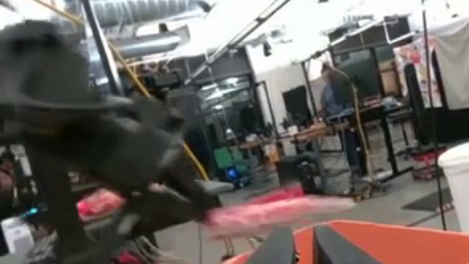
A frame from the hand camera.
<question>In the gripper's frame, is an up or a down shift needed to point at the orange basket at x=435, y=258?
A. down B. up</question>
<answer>A.</answer>
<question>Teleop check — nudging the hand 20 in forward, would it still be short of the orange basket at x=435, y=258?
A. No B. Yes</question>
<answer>A.</answer>
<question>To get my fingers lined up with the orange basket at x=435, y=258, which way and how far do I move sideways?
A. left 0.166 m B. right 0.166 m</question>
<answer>B.</answer>
